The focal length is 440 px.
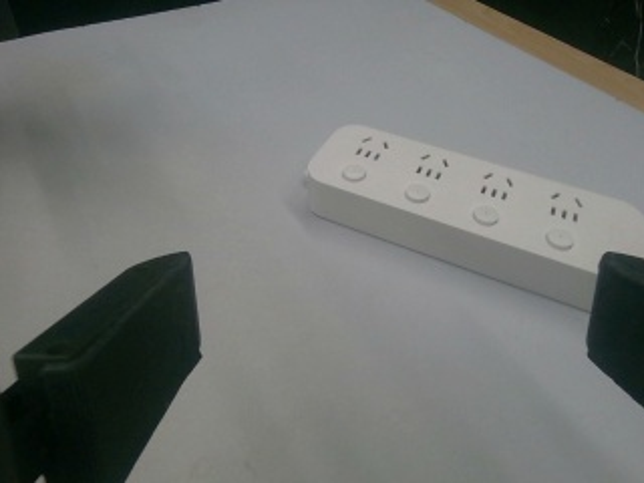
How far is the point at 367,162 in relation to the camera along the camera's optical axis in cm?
28.0

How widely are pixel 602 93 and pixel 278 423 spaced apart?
0.408 m

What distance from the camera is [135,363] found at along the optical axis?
2.81 inches

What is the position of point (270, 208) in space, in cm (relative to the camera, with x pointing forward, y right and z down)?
(29.8, -3.4, -2.2)

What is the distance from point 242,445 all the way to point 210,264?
10.8 cm

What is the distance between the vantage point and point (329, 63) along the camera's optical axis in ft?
1.413

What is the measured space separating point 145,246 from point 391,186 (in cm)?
15.5

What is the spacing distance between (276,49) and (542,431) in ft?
1.340

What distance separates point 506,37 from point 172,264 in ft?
1.683

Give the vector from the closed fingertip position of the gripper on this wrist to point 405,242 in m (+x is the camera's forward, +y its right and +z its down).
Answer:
(0.156, 0.037, -0.006)

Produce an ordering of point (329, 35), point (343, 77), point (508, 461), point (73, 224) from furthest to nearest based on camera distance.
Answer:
1. point (329, 35)
2. point (343, 77)
3. point (73, 224)
4. point (508, 461)

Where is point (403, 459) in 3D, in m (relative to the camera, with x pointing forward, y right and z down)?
(0.192, 0.036, 0.097)

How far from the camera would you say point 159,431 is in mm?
202

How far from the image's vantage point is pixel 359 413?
206 millimetres

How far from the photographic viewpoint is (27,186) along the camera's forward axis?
31.2 cm

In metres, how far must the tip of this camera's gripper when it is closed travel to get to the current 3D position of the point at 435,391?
0.128

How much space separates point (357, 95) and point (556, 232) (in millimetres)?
223

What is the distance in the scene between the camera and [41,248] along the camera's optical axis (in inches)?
10.81

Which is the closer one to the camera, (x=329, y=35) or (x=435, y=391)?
(x=435, y=391)

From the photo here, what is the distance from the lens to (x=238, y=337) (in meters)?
0.234

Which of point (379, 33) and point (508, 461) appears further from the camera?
point (379, 33)

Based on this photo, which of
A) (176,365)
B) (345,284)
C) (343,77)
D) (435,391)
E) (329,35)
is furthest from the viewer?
(329,35)

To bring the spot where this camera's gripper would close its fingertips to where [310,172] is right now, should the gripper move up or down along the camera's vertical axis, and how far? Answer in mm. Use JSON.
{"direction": "up", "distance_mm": 50}

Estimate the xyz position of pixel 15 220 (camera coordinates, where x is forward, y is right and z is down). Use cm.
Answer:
(29.0, -19.6, -1.4)

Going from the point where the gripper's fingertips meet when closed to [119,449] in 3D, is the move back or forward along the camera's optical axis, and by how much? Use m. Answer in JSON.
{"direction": "back", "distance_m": 0.044}

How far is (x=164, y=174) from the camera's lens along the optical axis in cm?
32.1
